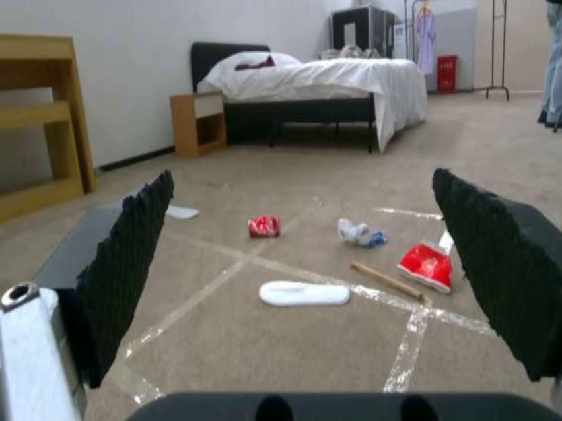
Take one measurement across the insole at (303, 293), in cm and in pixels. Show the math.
Actual span ≈ 27.9 cm
Edges: (258, 293), (350, 293)
Span in pixels = 350 - 258 = 92 px
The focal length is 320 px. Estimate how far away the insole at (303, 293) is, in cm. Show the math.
Distance = focal length × actual span / span in pixels = 320 × 27.9 / 92 = 97.0 cm
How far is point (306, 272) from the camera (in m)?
1.088
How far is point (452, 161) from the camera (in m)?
2.134
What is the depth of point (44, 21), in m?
2.385
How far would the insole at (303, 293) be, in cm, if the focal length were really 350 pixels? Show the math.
Distance = focal length × actual span / span in pixels = 350 × 27.9 / 92 = 106.1 cm
